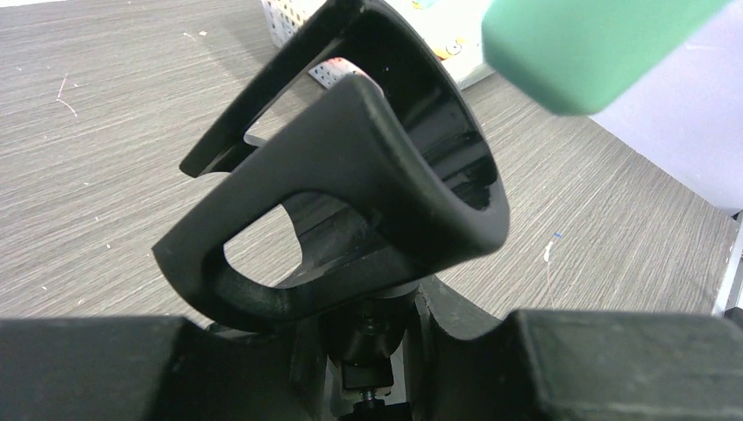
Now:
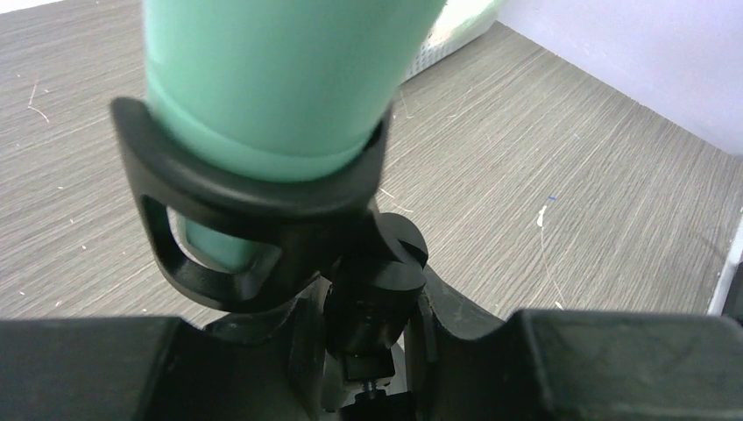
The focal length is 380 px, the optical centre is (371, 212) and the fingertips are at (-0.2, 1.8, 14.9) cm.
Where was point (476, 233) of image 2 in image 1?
[487, 263]
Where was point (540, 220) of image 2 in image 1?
[546, 255]
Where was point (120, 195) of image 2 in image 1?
[146, 196]
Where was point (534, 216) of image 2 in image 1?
[541, 250]
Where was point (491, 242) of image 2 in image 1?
[502, 273]
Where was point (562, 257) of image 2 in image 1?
[566, 293]
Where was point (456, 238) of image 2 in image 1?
[469, 266]
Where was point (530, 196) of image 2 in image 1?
[537, 232]
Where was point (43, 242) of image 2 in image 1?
[67, 237]
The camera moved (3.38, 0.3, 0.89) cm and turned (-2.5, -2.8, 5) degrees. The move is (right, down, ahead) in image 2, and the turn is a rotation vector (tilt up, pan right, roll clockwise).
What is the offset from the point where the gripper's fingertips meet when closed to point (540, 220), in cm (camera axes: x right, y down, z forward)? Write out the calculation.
Match in image 1: (546, 255)
Lens distortion: small
Without the rotation = (546, 255) rotated by (2.5, 2.8, -5) degrees = (571, 223)
Disparity in x = 571 − 540 = 31 px
Pixels from centre = 571 − 371 = 200 px
Depth = (focal length × move right − pixels from centre × move ahead) / disparity = (380 × 3.38 − 200 × 0.89) / 31 = (1284.4 − 178) / 31 = 1106.4 / 31 = 35.7 cm
Right of the camera = (x − centre x) × depth / focal length = (540 − 371) × 35.7 / 380 = 15.9 cm
Down from the camera = (y − centre y) × depth / focal length = (220 − 212) × 35.7 / 380 = 0.8 cm
From the fingertips = (right, down, depth) − fingertips = (15.9, 0.8, 35.7) − (-0.2, 1.8, 14.9) = (16.1, -1.0, 20.8) cm
Between the fingers? no
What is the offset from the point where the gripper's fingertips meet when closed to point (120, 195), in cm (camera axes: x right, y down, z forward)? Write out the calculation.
Match in image 1: (146, 196)
Lens distortion: small
Without the rotation = (146, 196) rotated by (2.5, 2.8, -5) degrees = (169, 198)
Disparity in x = 169 − 120 = 49 px
Pixels from centre = 169 − 371 = -202 px
Depth = (focal length × move right − pixels from centre × move ahead) / disparity = (380 × 3.38 − (-202) × 0.89) / 49 = (1284.4 − (-179.78)) / 49 = 1464.18 / 49 = 29.9 cm
Right of the camera ≈ -20.0 cm
Down from the camera ≈ -1.4 cm
From the fingertips = (right, down, depth) − fingertips = (-20.0, -1.4, 29.9) − (-0.2, 1.8, 14.9) = (-19.8, -3.2, 15.0) cm
Between the fingers? no
